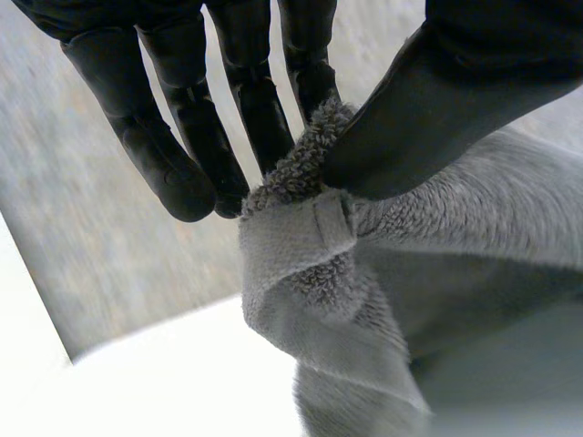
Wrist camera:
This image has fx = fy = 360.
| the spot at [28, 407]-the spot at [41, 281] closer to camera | The spot at [28, 407]. |
